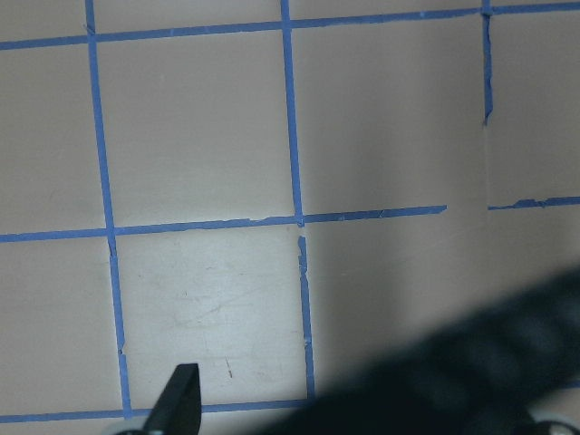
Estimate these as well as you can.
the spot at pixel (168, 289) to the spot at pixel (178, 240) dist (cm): 6.4
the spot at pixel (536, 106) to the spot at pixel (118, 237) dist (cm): 55.0
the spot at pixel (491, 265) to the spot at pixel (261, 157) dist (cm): 32.3
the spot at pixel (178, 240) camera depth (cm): 53.1
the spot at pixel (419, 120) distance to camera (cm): 52.1
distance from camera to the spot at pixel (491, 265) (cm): 53.4
